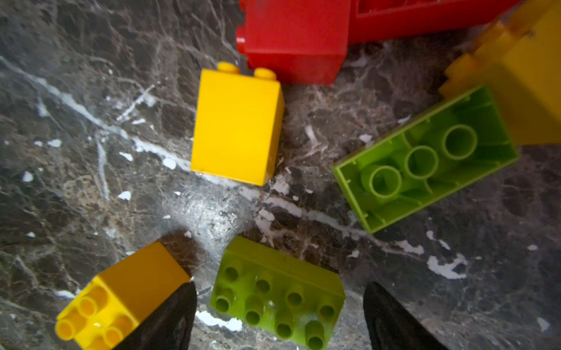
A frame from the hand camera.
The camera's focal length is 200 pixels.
Putting the upturned green brick at column 424, row 157 into the spot the lime green brick at column 277, row 297 currently occupies means moving it which way in the image, right or left?
left
Pushing it away from the image centre, which direction does the upturned green brick at column 424, row 157 go: right or left?
right
